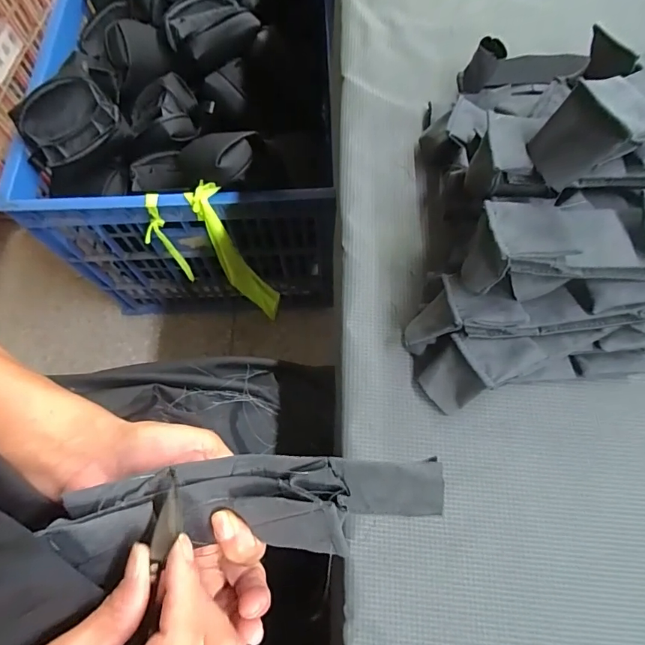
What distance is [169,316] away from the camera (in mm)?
1281

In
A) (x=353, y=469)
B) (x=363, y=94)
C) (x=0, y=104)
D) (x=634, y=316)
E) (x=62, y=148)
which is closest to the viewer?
(x=353, y=469)

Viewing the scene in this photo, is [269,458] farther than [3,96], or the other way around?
[3,96]

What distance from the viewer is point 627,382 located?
0.342 metres

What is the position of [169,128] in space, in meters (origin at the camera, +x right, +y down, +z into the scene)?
(-0.295, -0.373, 0.837)

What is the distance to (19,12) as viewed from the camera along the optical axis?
1333mm

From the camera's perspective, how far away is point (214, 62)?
3.026 ft

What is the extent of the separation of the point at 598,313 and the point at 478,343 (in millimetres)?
79

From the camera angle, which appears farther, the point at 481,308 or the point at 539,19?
the point at 539,19

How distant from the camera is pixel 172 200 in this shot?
0.777 metres

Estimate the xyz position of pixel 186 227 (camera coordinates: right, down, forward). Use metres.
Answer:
(-0.278, -0.193, 0.888)

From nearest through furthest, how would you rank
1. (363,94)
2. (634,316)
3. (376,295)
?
(634,316)
(376,295)
(363,94)

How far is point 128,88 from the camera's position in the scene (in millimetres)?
898

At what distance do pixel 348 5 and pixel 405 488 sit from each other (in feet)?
1.801

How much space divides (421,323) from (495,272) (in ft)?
0.214

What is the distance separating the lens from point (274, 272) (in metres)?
1.150

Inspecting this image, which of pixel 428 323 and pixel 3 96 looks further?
pixel 3 96

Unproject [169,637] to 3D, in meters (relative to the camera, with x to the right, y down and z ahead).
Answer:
(-0.059, 0.121, 0.167)

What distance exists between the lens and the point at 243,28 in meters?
0.863

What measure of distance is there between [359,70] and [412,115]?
83mm

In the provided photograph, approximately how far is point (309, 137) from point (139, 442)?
863 mm

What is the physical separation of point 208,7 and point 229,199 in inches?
18.90

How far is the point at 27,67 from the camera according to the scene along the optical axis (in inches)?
52.22
